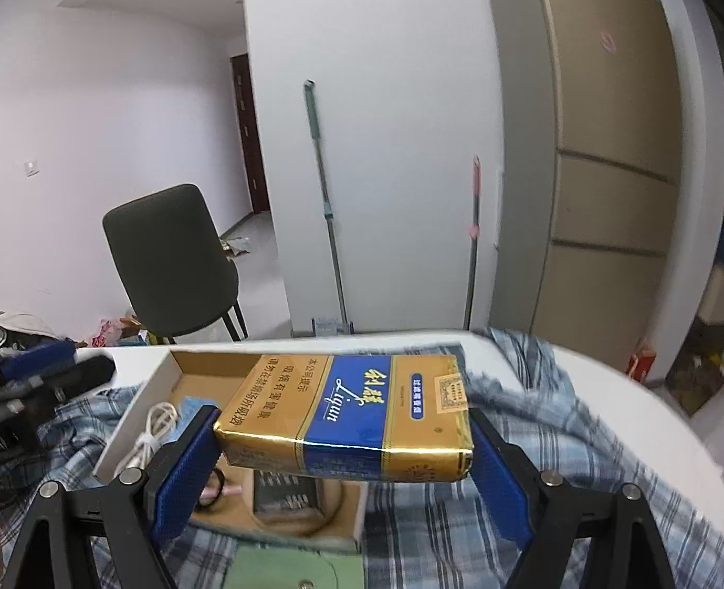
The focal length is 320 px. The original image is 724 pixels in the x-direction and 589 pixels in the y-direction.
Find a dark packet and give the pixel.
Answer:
(286, 491)

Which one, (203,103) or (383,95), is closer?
(383,95)

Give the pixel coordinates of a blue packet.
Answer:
[189, 406]

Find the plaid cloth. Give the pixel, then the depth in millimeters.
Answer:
[497,548], 171 millimeters

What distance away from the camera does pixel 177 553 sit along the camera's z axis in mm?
162

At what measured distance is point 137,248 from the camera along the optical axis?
0.830m

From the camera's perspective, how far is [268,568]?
0.511 ft

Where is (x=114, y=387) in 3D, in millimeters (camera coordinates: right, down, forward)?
(-343, 123, 337)

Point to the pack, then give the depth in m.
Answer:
(350, 413), 0.102 m

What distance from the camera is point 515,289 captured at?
1.097 metres

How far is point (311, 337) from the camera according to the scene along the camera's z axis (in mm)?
1600

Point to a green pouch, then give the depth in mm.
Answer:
(297, 585), 142 mm

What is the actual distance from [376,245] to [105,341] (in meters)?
1.536

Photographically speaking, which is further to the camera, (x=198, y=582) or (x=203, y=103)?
(x=203, y=103)

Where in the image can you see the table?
(628, 390)

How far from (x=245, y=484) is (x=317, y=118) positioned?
121.3 centimetres

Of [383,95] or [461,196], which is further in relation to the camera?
[461,196]

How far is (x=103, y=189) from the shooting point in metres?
1.509

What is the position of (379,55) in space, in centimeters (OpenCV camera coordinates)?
(8.3, -89.6, 96.3)

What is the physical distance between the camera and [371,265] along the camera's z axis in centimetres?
138.9

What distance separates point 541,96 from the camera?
2.210 ft

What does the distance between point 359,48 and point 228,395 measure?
122.3cm

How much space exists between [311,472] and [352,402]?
28mm
